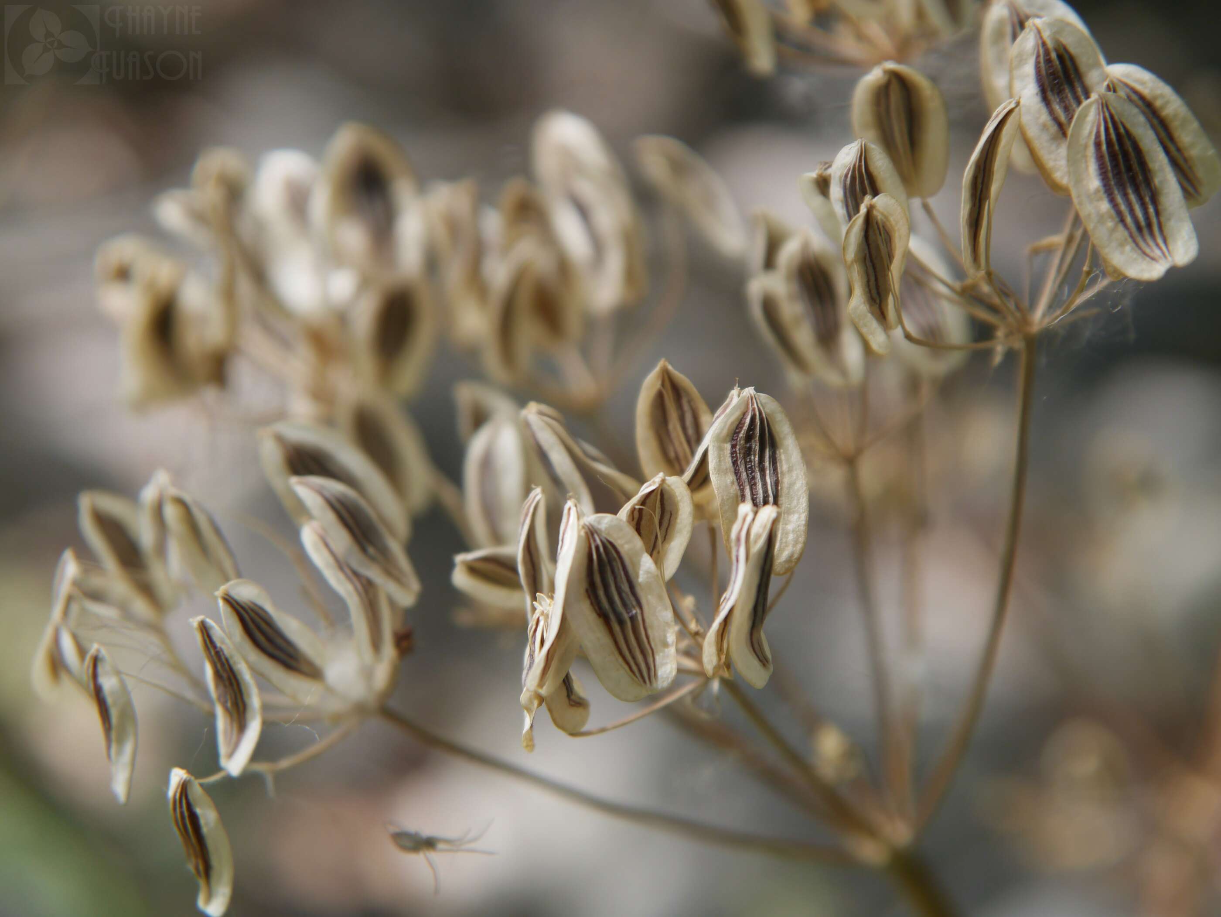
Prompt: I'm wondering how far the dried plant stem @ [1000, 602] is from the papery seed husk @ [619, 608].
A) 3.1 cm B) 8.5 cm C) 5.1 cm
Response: A)

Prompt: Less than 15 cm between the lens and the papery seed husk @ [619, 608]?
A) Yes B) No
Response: A)

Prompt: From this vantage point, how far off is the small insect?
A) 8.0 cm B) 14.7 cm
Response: A)

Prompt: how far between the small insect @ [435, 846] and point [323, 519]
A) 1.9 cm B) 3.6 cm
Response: A)

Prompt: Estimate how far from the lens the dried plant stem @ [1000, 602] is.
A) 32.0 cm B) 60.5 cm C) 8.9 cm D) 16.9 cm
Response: C)

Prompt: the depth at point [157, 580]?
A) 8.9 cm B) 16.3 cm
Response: A)

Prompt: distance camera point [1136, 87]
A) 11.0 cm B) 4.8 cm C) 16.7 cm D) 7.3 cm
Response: D)

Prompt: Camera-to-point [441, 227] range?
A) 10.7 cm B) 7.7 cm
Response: A)

